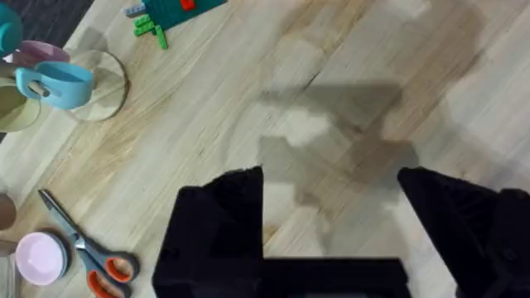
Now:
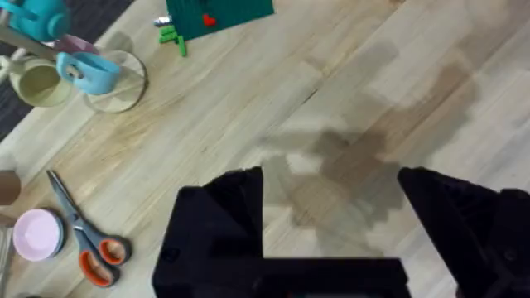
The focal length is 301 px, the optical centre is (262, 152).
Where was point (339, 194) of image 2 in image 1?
[355, 186]
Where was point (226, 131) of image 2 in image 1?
[222, 128]
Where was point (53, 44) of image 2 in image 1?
[11, 57]
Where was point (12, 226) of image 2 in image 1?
[14, 251]
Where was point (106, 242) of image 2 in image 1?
[112, 259]
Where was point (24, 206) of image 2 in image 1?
[23, 228]
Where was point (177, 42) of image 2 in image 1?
[155, 33]
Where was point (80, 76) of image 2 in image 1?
[46, 93]
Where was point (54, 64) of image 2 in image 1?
[14, 83]
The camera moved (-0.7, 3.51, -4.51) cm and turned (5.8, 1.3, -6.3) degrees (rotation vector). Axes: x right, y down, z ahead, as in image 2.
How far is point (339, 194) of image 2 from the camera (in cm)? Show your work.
Same point in image 1: (355, 186)
Lens distortion: small
Corrected for the turn = (355, 186) rotated by (-5.8, -1.3, 6.3) degrees = (343, 227)
Parallax in y = 227 - 194 = 33 px
Pixels from centre = 227 - 152 = 75 px
Depth = (focal length * move down - pixels from centre * move ahead) / parallax = (301 * 3.51 - 75 * (-4.51)) / 33 = (1056.51 - (-338.25)) / 33 = 1394.76 / 33 = 42.3 cm
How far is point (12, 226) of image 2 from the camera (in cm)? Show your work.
Same point in image 1: (14, 251)
Lens distortion: small
Corrected for the turn = (14, 251) rotated by (-5.8, -1.3, 6.3) degrees = (-19, 258)
Parallax in y = 258 - 226 = 32 px
Pixels from centre = 258 - 152 = 106 px
Depth = (focal length * move down - pixels from centre * move ahead) / parallax = (301 * 3.51 - 106 * (-4.51)) / 32 = (1056.51 - (-478.06)) / 32 = 1534.57 / 32 = 48.0 cm
